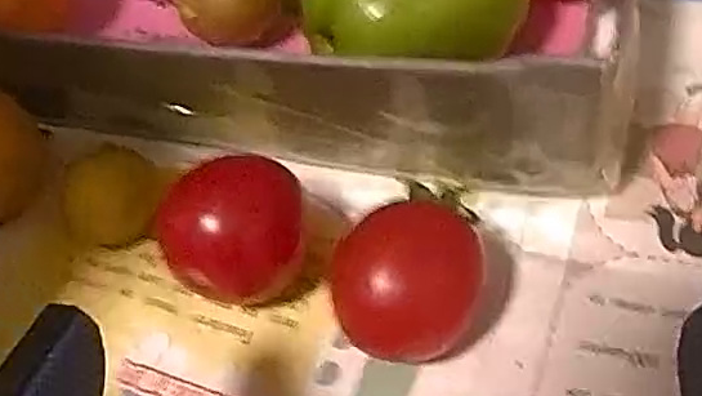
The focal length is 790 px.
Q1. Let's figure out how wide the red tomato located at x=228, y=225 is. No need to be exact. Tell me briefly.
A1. 3 centimeters wide.

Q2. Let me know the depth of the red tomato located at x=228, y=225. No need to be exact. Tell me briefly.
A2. The depth is 15 centimeters.

